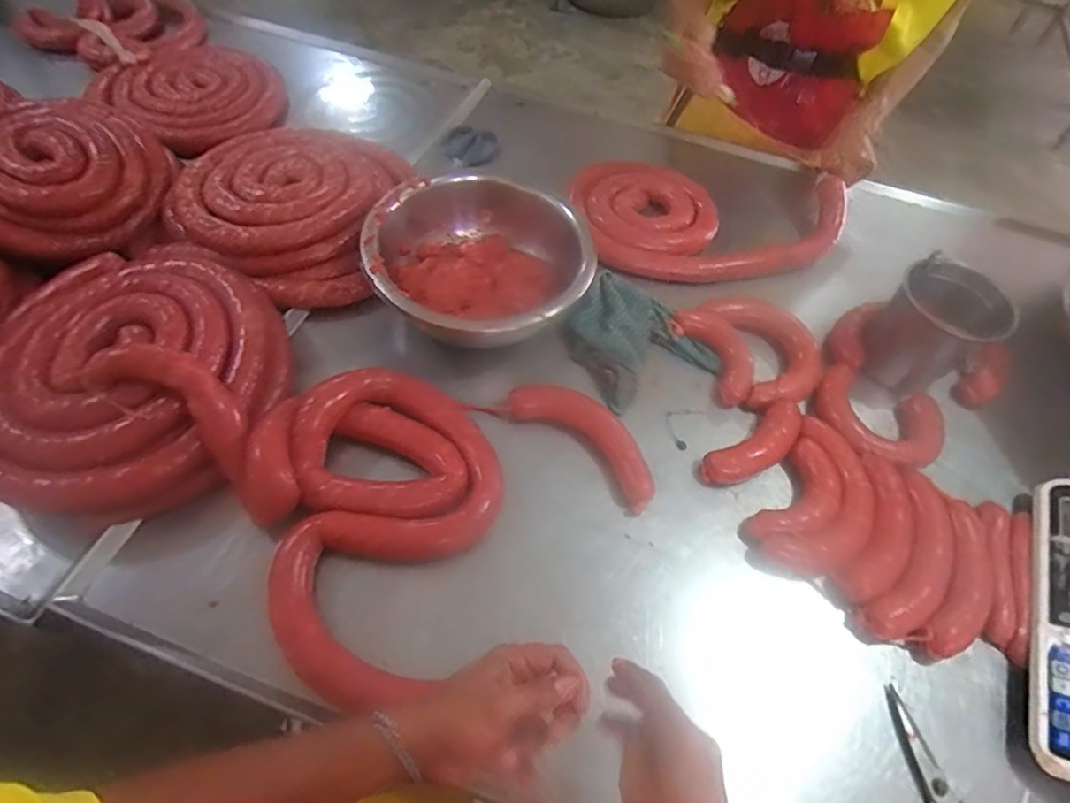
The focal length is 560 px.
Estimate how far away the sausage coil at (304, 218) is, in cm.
82.2
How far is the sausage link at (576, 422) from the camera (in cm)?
68.0
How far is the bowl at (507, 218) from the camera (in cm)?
75.6
